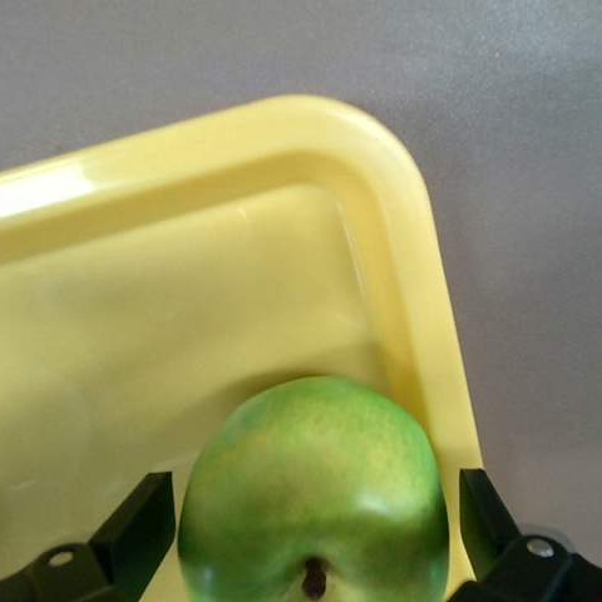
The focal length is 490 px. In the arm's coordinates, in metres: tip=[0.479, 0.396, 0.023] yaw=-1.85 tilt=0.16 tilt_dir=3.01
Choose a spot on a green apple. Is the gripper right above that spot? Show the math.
Green apple: at (314, 498)
Where the gripper would land: (316, 479)
Offset right in the picture ≈ 0.001 m
Offset up in the picture ≈ 0.022 m (measured parallel to the ground, though from here the point appears below the landing spot)
Picture right, in the arm's axes = (cos(yaw), sin(yaw)) = (cos(-1.85), sin(-1.85)) = (-0.276, -0.961)
Picture up, in the arm's axes = (-sin(yaw), cos(yaw)) = (0.961, -0.276)
Move = offset right * picture right + offset up * picture up = 0.001 * (-0.276, -0.961) + 0.022 * (0.961, -0.276) = (0.021, -0.007) m
Goal = tip + move = (0.479, 0.396) + (0.021, -0.007) = (0.500, 0.389) m
Length of the move = sqrt(0.021^2 + (-0.007)^2) = 0.022 m
Lined up (within 0.02 m)? 0.022 >= 0.02, so no
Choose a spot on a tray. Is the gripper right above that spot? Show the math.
Tray: at (147, 279)
Where the gripper would land: (316, 479)
Offset right in the picture ≈ -0.055 m
Offset up in the picture ≈ 0.066 m
Picture right, in the arm's axes = (cos(yaw), sin(yaw)) = (cos(-1.85), sin(-1.85)) = (-0.276, -0.961)
Picture up, in the arm's axes = (-sin(yaw), cos(yaw)) = (0.961, -0.276)
Move = offset right * picture right + offset up * picture up = -0.055 * (-0.276, -0.961) + 0.066 * (0.961, -0.276) = (0.079, 0.035) m
Goal = tip + move = (0.479, 0.396) + (0.079, 0.035) = (0.558, 0.431) m
Length of the move = sqrt(0.079^2 + 0.035^2) = 0.086 m
Lined up (within 0.02 m)? 0.086 >= 0.02, so no
